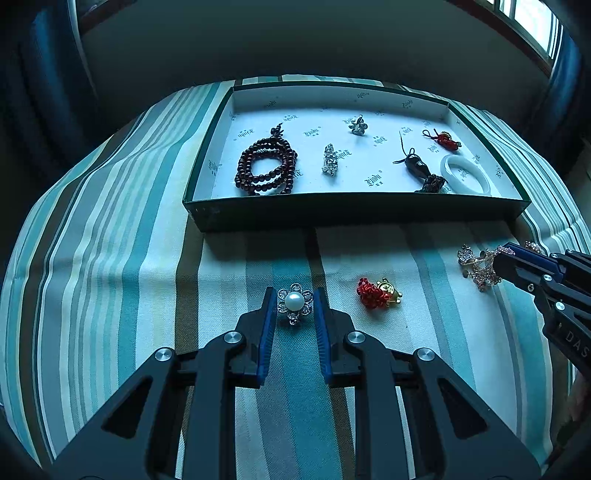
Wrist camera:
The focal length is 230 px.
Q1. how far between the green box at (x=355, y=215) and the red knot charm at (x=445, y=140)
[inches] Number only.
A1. 7.7

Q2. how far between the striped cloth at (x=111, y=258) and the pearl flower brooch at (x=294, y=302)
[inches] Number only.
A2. 6.2

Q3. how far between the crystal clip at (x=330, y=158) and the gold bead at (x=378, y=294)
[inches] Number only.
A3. 4.8

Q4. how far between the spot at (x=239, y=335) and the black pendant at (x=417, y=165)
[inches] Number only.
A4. 7.9

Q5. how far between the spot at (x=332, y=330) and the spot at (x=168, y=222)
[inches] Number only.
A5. 6.0

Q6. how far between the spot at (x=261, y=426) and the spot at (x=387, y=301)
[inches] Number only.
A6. 4.1

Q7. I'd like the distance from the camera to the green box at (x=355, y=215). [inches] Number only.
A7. 5.9

